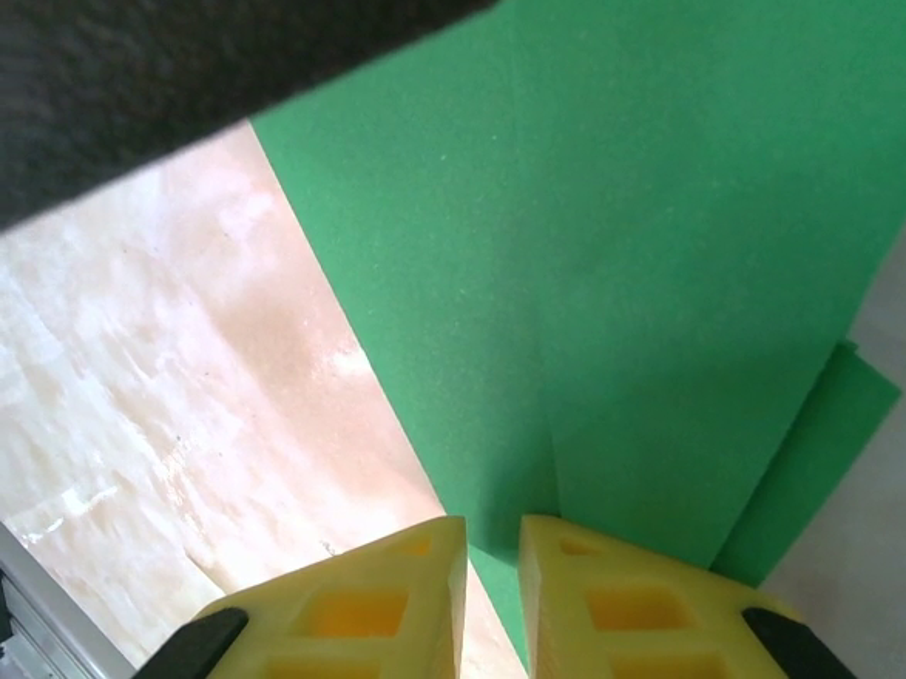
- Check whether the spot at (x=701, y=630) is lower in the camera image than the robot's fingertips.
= yes
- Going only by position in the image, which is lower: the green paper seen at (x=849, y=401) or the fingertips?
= the fingertips
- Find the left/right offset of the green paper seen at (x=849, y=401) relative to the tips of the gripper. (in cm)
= right: 3.5
